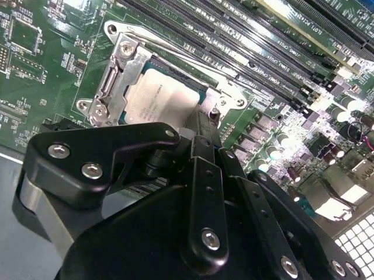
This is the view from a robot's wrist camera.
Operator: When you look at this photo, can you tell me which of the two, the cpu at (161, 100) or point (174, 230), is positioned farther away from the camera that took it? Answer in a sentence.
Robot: Of the cpu at (161, 100) and point (174, 230), the one with the larger depth is the cpu at (161, 100).
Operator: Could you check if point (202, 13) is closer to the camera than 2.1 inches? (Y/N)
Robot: N
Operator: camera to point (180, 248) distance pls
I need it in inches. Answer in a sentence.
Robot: Seen from the camera, point (180, 248) lies at a depth of 2.5 inches.
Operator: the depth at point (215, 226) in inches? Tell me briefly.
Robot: Point (215, 226) has a depth from the camera of 2.7 inches.
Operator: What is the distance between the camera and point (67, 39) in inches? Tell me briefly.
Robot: Point (67, 39) appears at a camera distance of 5.6 inches.
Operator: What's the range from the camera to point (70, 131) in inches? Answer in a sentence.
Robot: The distance from the camera to point (70, 131) comes out to 3.1 inches.
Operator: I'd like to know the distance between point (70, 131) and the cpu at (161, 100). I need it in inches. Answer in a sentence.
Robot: The straight-line distance between point (70, 131) and the cpu at (161, 100) is 3.2 inches.
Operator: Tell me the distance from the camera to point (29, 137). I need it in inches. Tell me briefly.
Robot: Point (29, 137) lies at roughly 6.9 inches from the camera.
